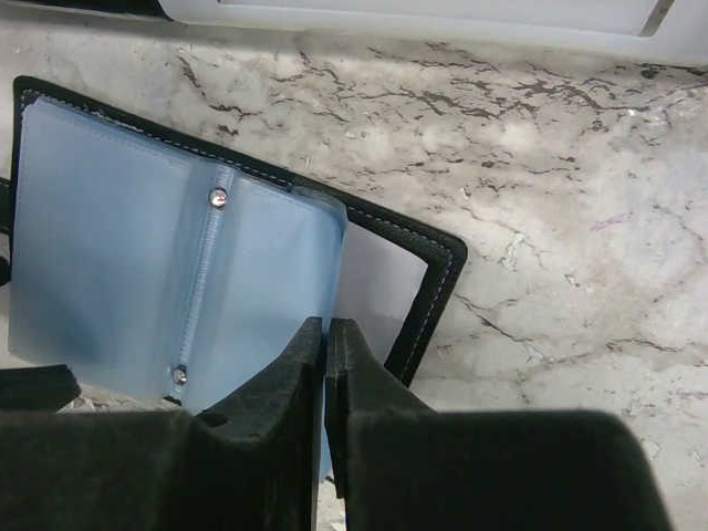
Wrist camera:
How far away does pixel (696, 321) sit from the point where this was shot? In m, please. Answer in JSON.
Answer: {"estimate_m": 0.137}
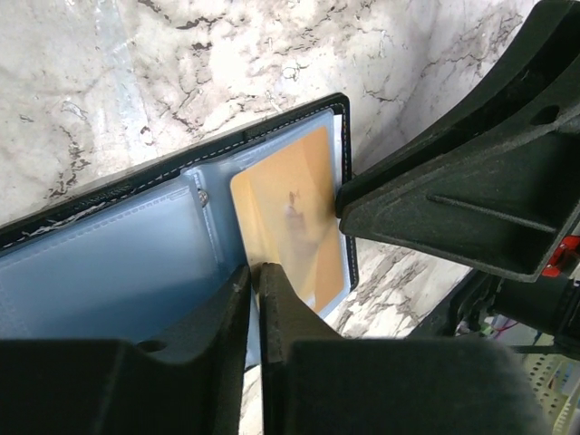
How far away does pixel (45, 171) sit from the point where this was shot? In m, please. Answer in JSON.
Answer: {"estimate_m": 0.098}
